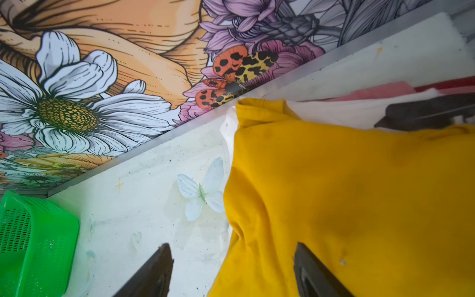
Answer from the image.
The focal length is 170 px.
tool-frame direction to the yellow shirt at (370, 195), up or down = up
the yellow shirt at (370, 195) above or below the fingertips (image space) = above
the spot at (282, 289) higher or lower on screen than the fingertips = lower
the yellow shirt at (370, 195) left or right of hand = right
